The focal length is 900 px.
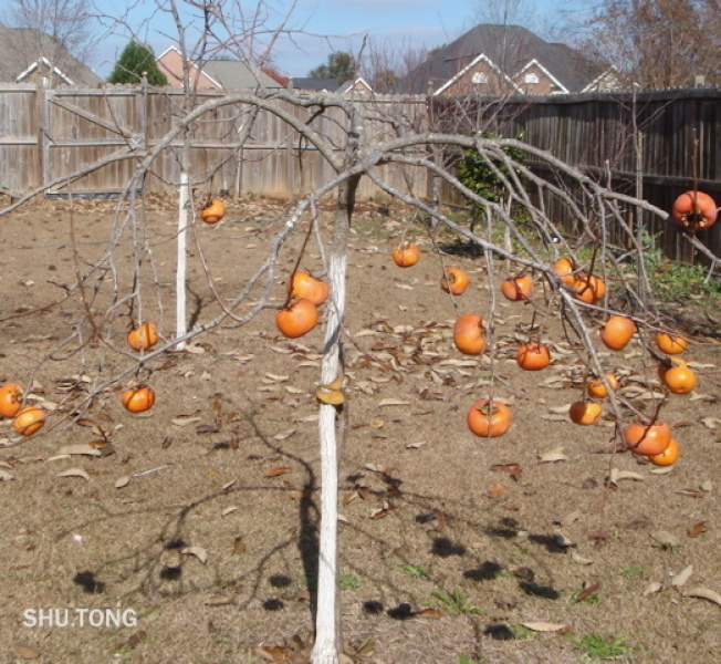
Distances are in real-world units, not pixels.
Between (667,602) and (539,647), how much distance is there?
68 cm

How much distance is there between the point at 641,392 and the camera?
6234 mm

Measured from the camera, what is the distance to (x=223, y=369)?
6.61m

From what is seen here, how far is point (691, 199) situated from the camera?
2346 mm

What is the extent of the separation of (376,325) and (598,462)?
10.0 feet

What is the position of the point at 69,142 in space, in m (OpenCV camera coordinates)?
(-5.03, -3.27, 15.56)

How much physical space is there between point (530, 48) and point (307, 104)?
1904 centimetres

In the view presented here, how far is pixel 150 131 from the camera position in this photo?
15594 mm

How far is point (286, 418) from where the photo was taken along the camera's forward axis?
571 cm

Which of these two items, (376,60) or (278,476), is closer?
(278,476)

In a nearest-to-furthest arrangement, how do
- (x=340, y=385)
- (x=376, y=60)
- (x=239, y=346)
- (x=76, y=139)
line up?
(x=340, y=385), (x=239, y=346), (x=376, y=60), (x=76, y=139)

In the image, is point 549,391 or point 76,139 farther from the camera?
point 76,139

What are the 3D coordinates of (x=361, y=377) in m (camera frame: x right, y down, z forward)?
(0.00, 0.33, 6.49)

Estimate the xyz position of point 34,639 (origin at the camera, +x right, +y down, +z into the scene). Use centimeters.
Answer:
(-125, 118, 347)

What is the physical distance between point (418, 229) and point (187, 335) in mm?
10970

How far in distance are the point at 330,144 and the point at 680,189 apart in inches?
314

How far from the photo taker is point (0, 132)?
15.8 meters

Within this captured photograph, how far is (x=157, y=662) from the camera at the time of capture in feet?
10.9

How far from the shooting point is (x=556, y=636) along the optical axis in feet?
11.5

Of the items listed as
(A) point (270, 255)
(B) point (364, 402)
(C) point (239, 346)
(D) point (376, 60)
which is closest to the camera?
(A) point (270, 255)

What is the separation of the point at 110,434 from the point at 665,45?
15.6m

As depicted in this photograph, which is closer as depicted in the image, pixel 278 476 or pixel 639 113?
pixel 278 476

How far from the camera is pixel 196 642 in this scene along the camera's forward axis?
344 cm
